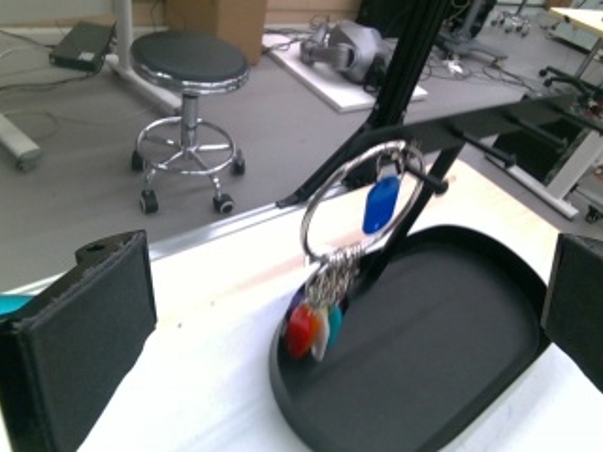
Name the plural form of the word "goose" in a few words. The plural is "geese".
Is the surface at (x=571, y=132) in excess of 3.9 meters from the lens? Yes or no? No
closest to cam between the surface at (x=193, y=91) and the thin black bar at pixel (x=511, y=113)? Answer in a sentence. Of the surface at (x=193, y=91) and the thin black bar at pixel (x=511, y=113), the camera is closer to the thin black bar at pixel (x=511, y=113).
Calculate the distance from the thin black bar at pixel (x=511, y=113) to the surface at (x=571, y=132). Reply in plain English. Straight-line distance, the thin black bar at pixel (x=511, y=113) to the surface at (x=571, y=132): 1.81 meters.
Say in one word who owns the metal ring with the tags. Unknown
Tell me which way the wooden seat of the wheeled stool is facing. The stool's seat is round and black, not wooden.
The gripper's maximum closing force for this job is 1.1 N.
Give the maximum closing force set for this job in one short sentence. The maximum closing force is 1.1 N.
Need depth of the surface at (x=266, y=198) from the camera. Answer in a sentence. The camera's distance to the surface at (x=266, y=198) comes out to 1.45 meters.
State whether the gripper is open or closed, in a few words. The gripper is open.
